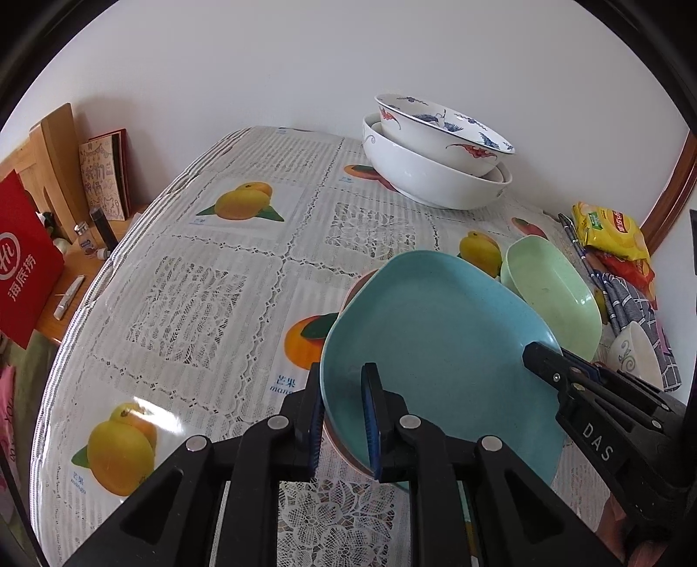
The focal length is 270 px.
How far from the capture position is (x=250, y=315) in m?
0.172

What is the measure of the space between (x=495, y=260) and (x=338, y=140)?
0.948 feet

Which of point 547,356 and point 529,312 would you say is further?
point 529,312

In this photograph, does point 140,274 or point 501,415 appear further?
point 140,274

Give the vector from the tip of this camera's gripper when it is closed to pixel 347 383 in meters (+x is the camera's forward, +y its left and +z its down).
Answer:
(-0.017, -0.002, 0.000)

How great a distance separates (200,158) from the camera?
0.285 metres

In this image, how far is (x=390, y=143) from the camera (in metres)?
0.223

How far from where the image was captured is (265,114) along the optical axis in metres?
0.349

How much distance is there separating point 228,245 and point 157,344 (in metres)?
0.099

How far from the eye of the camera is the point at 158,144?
0.376 m

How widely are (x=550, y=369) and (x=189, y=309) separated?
238mm

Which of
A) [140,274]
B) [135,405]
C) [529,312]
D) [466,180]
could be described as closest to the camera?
[135,405]

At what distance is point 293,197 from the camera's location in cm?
25.3

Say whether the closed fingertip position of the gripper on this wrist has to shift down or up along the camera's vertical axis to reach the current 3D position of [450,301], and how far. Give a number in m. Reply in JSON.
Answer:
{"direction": "up", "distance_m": 0.036}

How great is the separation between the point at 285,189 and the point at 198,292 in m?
0.146

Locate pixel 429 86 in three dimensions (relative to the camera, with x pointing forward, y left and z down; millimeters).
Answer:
(292, -130, -329)

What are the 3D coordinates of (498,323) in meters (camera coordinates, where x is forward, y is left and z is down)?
(0.159, -0.103, 0.014)

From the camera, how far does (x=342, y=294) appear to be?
0.637 ft

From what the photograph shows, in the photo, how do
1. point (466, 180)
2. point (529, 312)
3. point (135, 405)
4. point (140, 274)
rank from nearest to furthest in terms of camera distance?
point (135, 405), point (529, 312), point (140, 274), point (466, 180)

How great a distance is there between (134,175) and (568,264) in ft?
2.670

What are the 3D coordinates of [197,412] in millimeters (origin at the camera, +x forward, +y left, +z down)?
(130, 85, 63)

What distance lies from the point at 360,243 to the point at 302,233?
0.168ft

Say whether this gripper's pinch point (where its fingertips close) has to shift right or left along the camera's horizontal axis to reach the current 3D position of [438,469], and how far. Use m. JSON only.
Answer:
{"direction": "right", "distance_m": 0.024}

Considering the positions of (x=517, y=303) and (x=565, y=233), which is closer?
(x=517, y=303)

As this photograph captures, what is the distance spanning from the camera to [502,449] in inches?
2.37

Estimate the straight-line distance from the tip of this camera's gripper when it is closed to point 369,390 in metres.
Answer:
0.035

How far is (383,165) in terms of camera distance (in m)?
0.251
